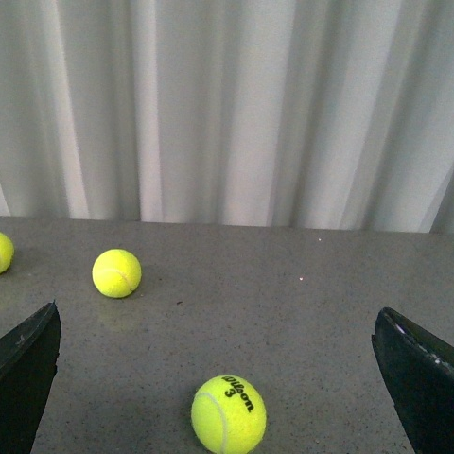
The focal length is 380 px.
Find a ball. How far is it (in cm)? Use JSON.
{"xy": [229, 410], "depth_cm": 31.8}
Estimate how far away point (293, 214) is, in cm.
74.4
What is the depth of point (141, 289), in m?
0.549
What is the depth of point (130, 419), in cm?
37.5
